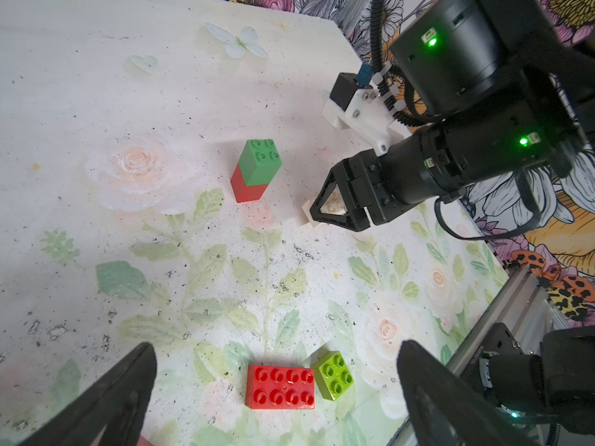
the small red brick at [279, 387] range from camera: 23 cm
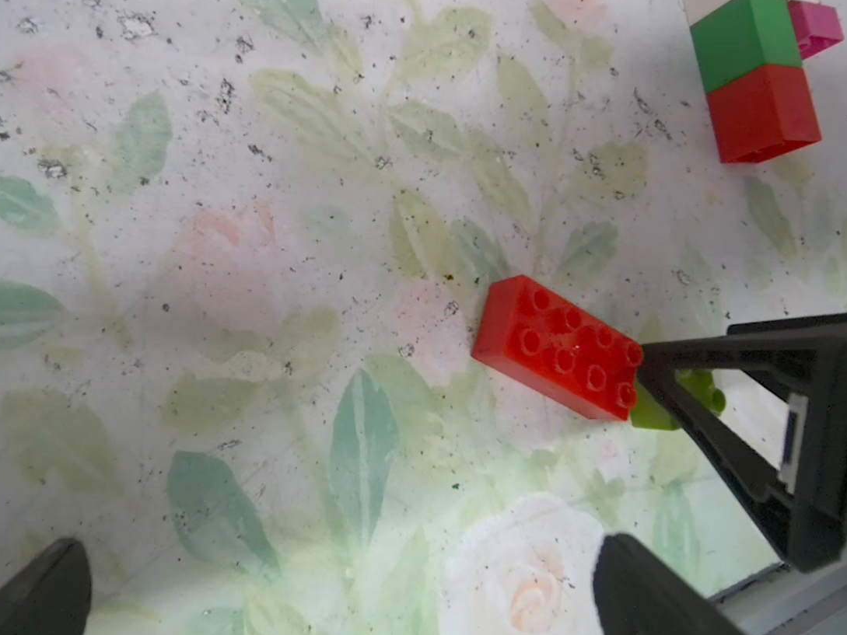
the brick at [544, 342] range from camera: 20 cm
